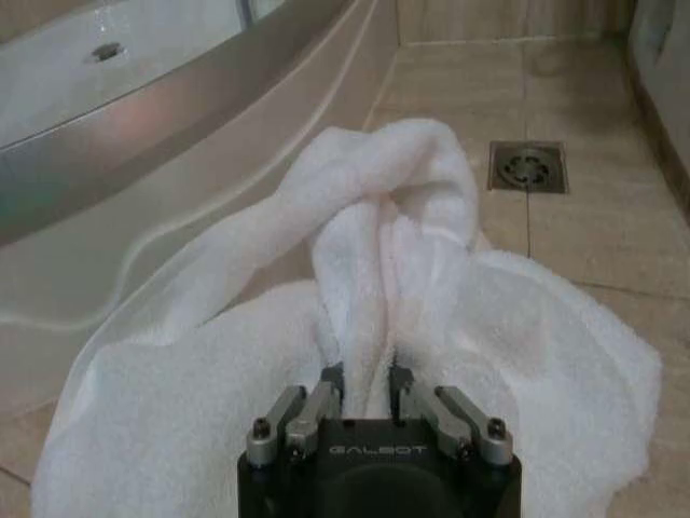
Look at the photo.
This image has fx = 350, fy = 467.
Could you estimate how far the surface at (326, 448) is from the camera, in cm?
12.7 cm

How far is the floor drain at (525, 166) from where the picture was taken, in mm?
491 mm

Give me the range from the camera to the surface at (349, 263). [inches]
8.4 in

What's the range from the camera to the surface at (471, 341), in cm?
20.9 cm

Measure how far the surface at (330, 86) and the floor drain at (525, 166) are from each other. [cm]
29.1 cm

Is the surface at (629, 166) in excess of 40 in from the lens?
no

